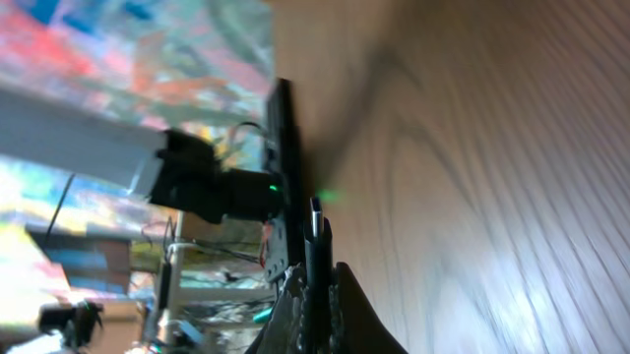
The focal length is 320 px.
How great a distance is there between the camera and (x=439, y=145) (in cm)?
21.9

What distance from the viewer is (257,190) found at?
1.241 feet

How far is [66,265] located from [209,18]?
1946mm

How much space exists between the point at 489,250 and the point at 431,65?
139mm

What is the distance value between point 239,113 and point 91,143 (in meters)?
0.850

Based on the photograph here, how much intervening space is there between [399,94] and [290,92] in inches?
10.23

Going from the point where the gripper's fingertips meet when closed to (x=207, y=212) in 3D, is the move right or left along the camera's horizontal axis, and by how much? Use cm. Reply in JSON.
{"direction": "left", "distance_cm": 11.2}

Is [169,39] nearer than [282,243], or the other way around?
[282,243]

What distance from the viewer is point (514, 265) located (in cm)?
16.1

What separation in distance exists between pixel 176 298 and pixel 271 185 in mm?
1271

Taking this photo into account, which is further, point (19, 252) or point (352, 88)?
point (19, 252)

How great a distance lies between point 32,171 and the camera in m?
0.280

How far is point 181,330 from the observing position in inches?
51.99

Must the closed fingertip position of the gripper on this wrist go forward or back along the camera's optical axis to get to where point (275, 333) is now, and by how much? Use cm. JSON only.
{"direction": "back", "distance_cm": 3.2}

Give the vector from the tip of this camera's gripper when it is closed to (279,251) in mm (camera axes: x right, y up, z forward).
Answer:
(-38, -52, 273)

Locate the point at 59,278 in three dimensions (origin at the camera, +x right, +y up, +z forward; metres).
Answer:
(-2.104, -0.862, 2.634)

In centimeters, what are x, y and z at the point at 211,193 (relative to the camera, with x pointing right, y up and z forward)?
(-10.8, -1.9, 34.2)

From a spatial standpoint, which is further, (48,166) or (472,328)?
(48,166)

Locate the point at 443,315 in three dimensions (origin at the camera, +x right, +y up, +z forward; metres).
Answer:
(0.080, -0.085, 0.193)

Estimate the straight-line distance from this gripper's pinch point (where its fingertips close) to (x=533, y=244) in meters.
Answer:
0.123

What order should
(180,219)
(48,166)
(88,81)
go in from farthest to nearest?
(88,81) → (180,219) → (48,166)

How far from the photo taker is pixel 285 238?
1.182 feet

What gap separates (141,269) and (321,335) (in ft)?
8.085

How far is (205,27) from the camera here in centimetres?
82.8

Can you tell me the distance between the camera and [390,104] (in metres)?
0.274

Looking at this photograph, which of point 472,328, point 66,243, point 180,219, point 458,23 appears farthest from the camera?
point 66,243

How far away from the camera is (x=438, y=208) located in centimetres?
20.9
